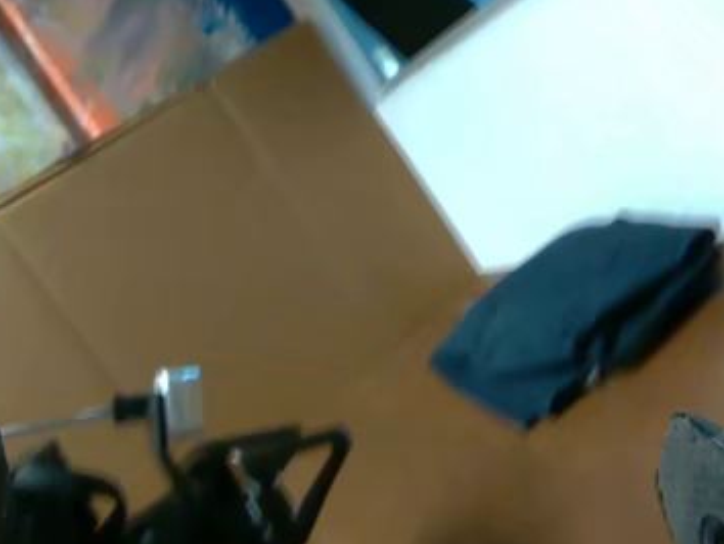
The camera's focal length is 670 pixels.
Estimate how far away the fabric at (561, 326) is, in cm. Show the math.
Physical span ≈ 29.4 cm
Edges: (471, 394), (693, 228)
Apparent span = √((693 - 471)² + (394 - 228)²) = 277 px
Depth = focal length × physical span / apparent span = 670 × 29.4 / 277 = 71.1 cm
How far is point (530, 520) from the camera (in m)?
0.528
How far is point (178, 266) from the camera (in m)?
1.062
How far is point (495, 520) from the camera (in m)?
0.555
